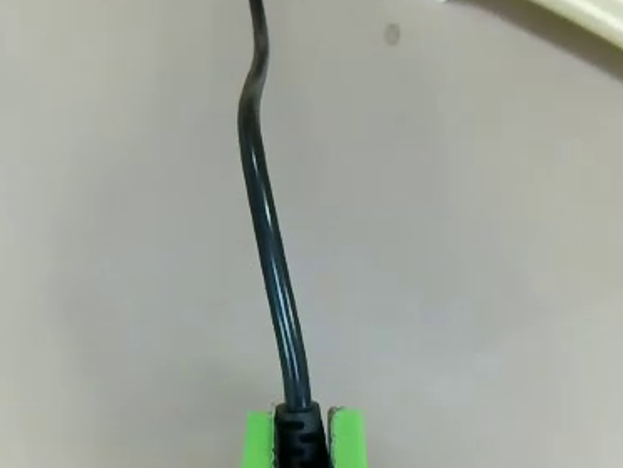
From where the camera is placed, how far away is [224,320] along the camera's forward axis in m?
0.333

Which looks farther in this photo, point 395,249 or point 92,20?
point 92,20

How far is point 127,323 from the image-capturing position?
331 mm

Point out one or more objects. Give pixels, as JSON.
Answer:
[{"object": "cable", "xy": [259, 206]}]

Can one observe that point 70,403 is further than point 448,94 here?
No

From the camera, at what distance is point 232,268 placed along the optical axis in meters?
0.340

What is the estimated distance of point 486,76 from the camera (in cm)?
37.2

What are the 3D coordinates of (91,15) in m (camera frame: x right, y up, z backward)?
(-0.148, 0.151, -0.377)

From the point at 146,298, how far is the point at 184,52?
0.158m

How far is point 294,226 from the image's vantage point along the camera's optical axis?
347 millimetres

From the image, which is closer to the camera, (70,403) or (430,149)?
(70,403)

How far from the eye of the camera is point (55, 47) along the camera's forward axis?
37.2 centimetres

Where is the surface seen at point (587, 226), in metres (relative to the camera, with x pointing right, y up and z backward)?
(0.172, 0.007, -0.352)

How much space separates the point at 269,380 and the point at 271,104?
0.538 feet

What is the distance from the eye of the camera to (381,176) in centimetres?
35.5

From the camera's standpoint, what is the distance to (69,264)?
338 millimetres

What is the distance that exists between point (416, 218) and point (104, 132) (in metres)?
0.197

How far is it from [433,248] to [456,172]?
0.162ft
